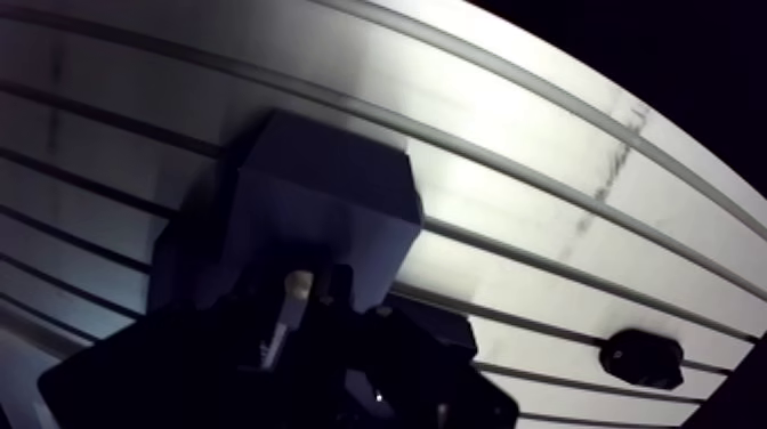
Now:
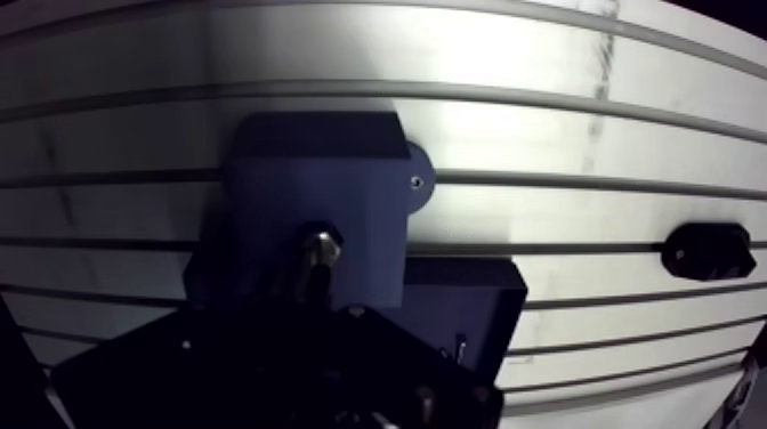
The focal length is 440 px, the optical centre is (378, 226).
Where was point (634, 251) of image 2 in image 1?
[577, 340]
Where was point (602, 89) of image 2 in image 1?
[602, 192]
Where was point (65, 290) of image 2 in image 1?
[21, 212]
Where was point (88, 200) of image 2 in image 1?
[78, 132]
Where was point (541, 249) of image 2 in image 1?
[496, 316]
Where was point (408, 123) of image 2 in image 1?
[415, 167]
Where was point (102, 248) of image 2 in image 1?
[75, 184]
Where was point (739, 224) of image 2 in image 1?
[677, 341]
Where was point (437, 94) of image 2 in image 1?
[453, 147]
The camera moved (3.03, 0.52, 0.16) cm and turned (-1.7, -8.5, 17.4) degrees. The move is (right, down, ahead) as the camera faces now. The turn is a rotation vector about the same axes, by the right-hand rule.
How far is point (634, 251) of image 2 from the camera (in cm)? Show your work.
Match in image 1: (577, 340)
Lens distortion: too large to triangulate
Depth by eye ≈ 28.8 cm
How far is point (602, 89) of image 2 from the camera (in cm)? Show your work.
Match in image 1: (602, 192)
Lens distortion: too large to triangulate
Depth by eye ≈ 22.4 cm
